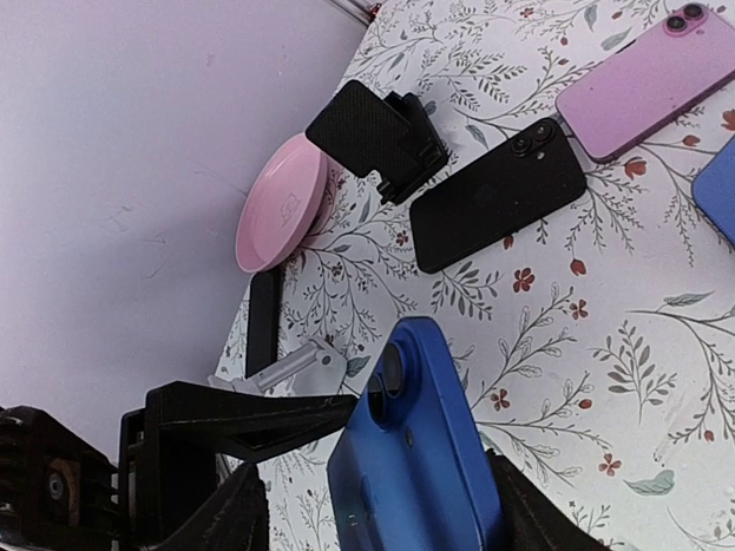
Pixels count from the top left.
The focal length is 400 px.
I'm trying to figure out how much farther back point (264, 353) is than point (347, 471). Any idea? 31.9 cm
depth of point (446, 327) 29.0 cm
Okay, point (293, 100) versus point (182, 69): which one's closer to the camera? Point (182, 69)
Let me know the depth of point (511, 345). 24.5 cm
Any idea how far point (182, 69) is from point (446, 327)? 49.6 cm
